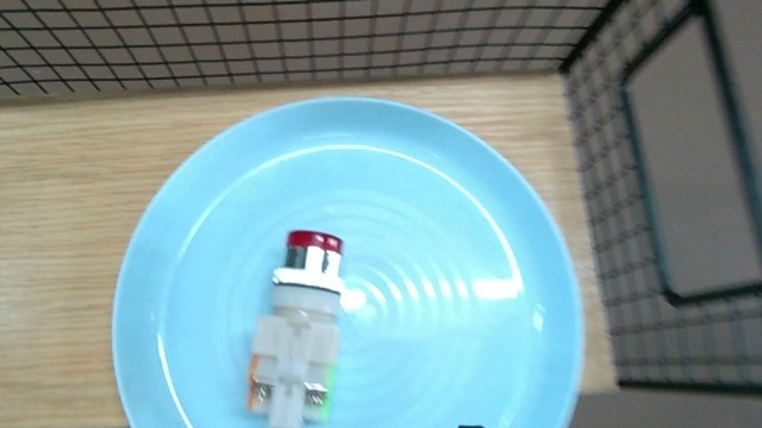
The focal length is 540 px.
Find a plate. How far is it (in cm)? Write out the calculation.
Location: (462, 316)
Opposite edges: (113, 331), (582, 331)
Apparent size = 582 - 113 = 469 px
True size ≈ 19.9 cm
Depth = focal length * true size / apparent size = 540 * 19.9 / 469 = 22.9 cm
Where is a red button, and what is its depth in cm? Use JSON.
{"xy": [304, 239], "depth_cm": 23.2}
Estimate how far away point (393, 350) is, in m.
0.236
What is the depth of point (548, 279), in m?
0.242
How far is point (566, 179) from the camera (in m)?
0.295
